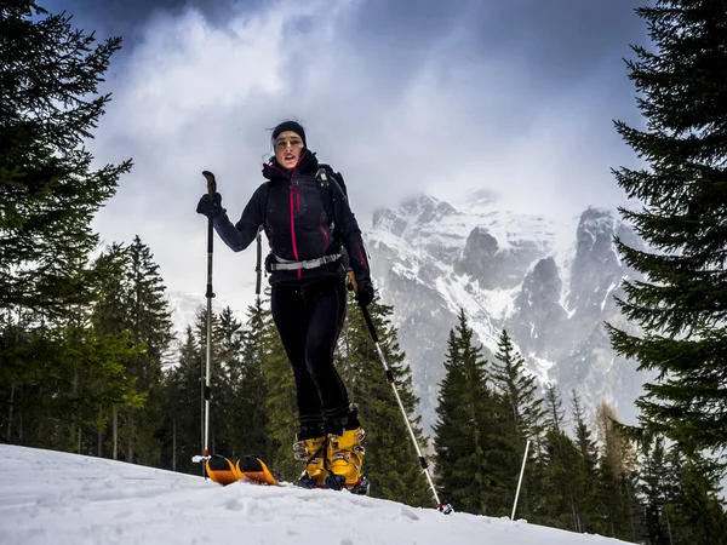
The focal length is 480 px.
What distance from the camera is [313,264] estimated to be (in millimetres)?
4621

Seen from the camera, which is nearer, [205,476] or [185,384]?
[205,476]

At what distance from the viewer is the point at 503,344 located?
1323 inches

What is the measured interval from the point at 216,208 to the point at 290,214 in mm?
771

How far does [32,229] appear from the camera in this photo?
971cm

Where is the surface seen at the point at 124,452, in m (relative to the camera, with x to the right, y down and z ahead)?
(-14.67, 11.03, 29.41)

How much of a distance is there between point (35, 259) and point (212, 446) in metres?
31.7

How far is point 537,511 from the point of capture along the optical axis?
3045 cm

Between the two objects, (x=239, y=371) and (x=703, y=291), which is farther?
(x=239, y=371)

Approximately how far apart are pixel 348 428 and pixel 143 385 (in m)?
30.3

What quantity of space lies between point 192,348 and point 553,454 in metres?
31.6

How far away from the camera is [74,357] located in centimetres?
1002

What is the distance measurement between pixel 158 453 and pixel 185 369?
9.32m

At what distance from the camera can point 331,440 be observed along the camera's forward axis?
4613mm

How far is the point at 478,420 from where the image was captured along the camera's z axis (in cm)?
2797

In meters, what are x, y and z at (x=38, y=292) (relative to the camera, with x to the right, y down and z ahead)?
(-6.70, 0.41, 9.88)

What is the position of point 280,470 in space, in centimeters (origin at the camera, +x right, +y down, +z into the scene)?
(-470, 1122, 2716)

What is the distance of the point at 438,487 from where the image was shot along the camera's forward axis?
3147 centimetres

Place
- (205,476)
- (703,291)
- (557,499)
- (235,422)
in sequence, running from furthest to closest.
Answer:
(235,422) > (557,499) > (703,291) > (205,476)

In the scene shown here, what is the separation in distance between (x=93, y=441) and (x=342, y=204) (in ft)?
115

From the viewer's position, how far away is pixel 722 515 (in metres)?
30.3

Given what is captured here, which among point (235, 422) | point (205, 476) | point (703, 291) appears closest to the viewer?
point (205, 476)

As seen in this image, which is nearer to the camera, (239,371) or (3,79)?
(3,79)
